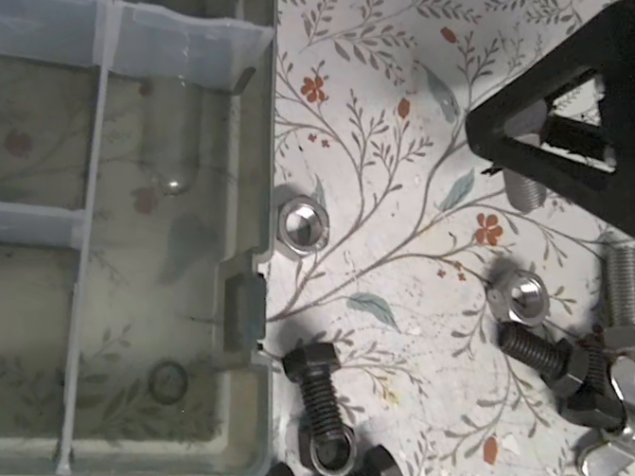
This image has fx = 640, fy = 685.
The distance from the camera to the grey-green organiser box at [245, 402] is 9.5 in.
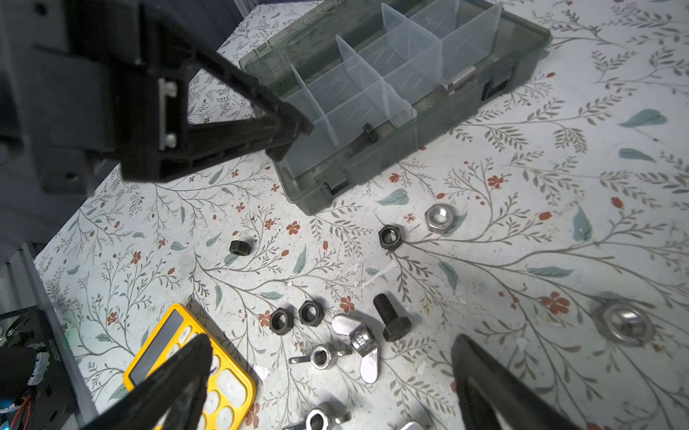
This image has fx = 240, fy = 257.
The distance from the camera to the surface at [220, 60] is 4.2 in.
